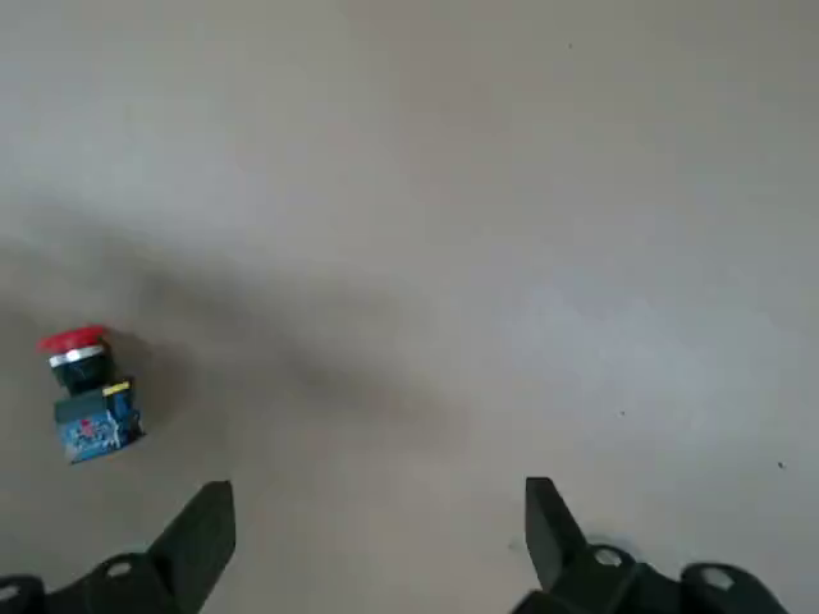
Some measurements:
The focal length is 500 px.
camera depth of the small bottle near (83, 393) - 296 millimetres
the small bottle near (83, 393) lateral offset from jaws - 189 millimetres to the left
